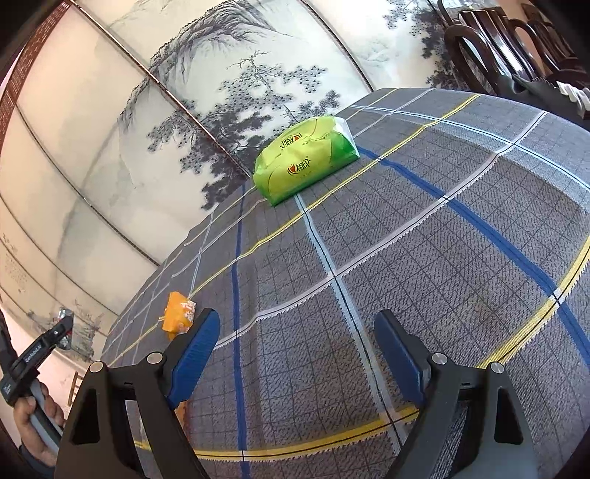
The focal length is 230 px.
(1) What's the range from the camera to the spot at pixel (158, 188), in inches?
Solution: Close to 23.8 in.
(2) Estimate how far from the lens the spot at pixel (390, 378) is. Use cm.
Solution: About 9.5 cm.
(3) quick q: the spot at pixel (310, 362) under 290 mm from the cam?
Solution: Yes.
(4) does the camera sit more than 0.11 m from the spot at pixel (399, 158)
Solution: Yes.
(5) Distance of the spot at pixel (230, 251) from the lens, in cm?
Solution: Roughly 31.4 cm from the viewpoint.
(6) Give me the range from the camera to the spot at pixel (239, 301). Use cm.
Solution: It's roughly 22.2 cm from the lens.
